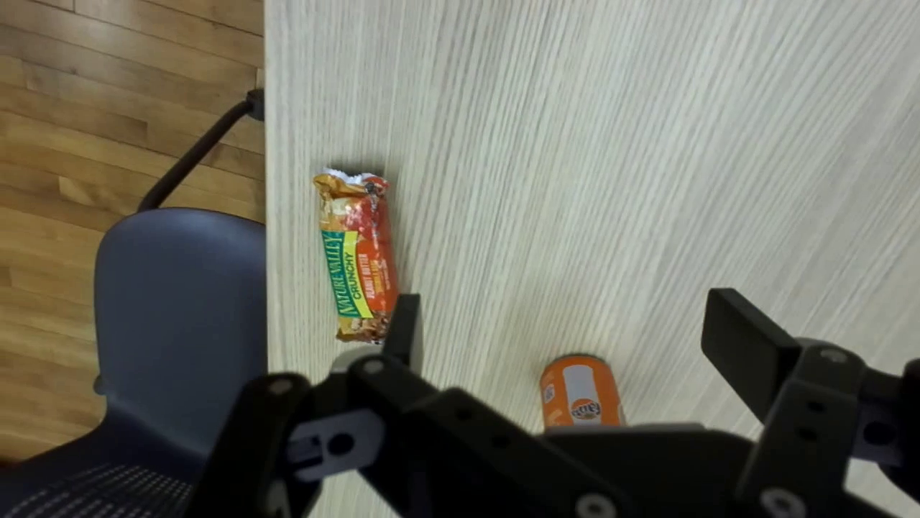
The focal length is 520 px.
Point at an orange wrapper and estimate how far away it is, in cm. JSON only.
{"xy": [356, 218], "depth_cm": 31.4}
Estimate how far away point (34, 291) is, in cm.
130.0
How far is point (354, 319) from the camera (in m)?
0.353
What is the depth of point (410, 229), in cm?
34.5
